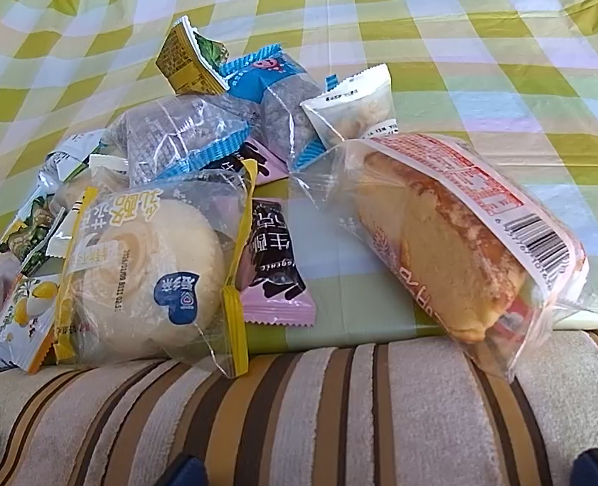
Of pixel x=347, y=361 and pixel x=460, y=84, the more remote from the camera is pixel x=460, y=84.
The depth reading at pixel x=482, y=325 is 5.3 inches.
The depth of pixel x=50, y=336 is 7.5 inches.
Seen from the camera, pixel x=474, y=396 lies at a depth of 4.7 inches.
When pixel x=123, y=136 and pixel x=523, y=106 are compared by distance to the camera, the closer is pixel x=123, y=136.
